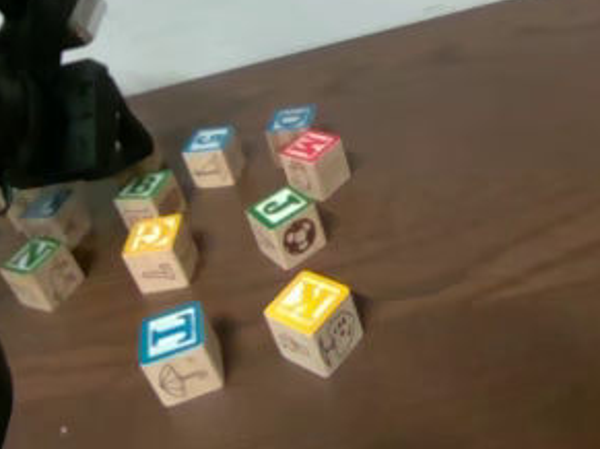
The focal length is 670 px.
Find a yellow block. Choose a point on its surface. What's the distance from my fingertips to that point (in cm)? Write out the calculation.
Where the fingertips would meet: pixel (332, 386), depth ~ 9.5 cm
Yellow block: pixel (306, 305), depth ~ 29.9 cm
Forward = object depth - fingertip depth = 29.9 - 9.5 = 20.4 cm
Right of the fingertips ~ -1.2 cm
Down from the fingertips ~ 3.9 cm
Distance = sqrt(forward**2 + right**2 + down**2) = sqrt(20.4**2 + (-1.2)**2 + 3.9**2) = 20.8 cm
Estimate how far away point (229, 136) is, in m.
0.456
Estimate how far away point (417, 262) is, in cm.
35.2
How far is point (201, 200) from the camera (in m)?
0.452
